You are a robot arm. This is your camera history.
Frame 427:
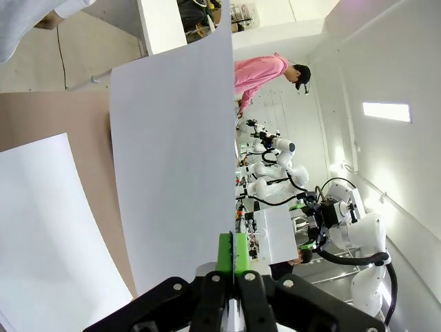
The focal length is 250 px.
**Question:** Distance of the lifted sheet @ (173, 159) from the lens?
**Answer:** 17.4 cm

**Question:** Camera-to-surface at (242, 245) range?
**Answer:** 12.2 cm

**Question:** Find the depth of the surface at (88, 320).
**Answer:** 26.6 cm

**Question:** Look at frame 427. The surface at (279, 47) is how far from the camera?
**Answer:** 386.3 cm

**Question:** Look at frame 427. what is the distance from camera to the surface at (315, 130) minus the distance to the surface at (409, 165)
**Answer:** 284.4 cm

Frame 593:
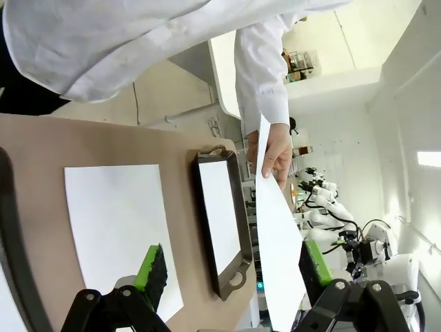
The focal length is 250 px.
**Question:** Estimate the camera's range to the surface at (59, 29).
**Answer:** 26.2 cm

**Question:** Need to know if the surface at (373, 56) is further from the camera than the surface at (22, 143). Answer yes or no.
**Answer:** yes

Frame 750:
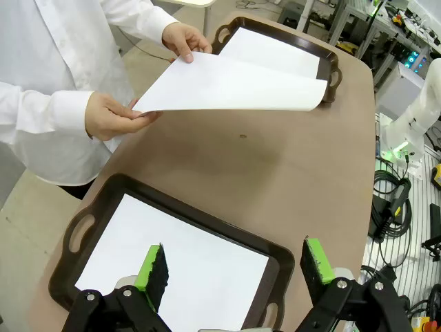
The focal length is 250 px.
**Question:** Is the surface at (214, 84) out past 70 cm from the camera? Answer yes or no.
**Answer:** no

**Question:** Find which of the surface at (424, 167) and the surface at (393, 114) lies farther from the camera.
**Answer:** the surface at (393, 114)

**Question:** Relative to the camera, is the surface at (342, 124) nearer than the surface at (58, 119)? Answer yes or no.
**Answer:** no

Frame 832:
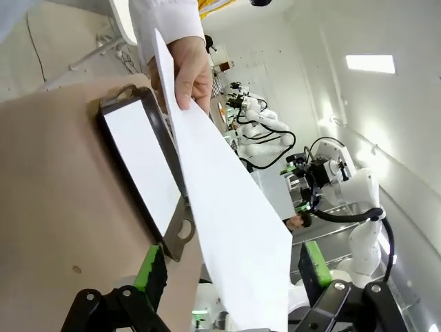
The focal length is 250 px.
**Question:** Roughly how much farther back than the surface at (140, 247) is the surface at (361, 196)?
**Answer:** 18.2 cm

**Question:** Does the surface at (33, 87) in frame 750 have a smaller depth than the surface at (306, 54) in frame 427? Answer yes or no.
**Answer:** yes

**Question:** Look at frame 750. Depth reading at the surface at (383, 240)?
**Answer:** 63.1 cm

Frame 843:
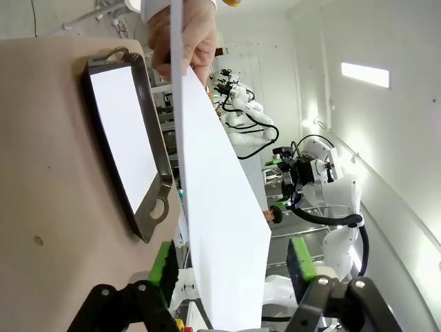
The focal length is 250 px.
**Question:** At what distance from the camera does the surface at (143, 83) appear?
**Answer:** 61.3 cm

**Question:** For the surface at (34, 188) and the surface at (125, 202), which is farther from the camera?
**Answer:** the surface at (125, 202)

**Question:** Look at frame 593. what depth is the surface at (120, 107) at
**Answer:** 162.3 cm

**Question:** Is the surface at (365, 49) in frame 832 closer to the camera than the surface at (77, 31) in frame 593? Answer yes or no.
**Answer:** no

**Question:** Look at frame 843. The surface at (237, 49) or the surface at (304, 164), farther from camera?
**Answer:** the surface at (237, 49)

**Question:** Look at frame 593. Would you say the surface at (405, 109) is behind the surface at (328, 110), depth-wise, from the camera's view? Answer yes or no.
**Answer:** no

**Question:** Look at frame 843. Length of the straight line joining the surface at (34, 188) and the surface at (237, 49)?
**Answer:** 500.1 cm

